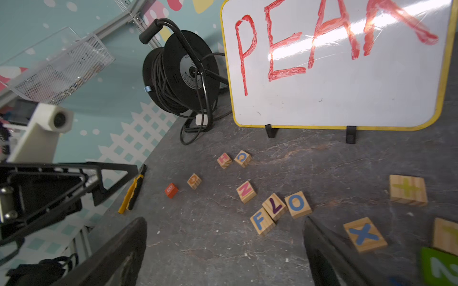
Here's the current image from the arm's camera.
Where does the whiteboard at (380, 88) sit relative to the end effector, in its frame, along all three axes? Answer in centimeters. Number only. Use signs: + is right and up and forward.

23.1, 4.3, 18.4

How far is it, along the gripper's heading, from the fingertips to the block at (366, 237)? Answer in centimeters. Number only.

6.0

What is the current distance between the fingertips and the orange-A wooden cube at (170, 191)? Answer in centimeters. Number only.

38.7

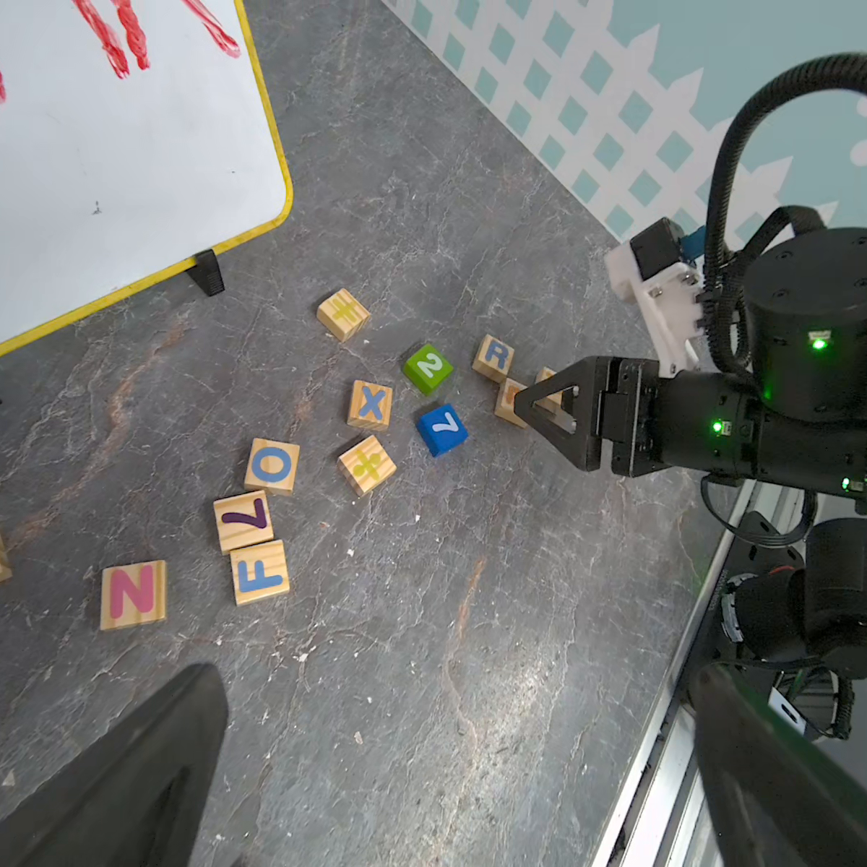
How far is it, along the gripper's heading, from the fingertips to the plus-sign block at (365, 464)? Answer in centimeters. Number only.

22.9

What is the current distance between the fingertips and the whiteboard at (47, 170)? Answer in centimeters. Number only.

33.8

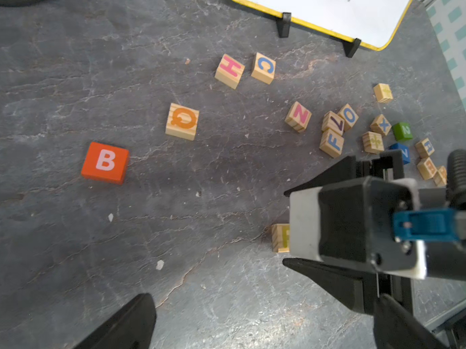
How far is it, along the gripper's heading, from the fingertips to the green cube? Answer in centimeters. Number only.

34.6

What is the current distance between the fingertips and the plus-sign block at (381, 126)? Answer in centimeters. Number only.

39.1

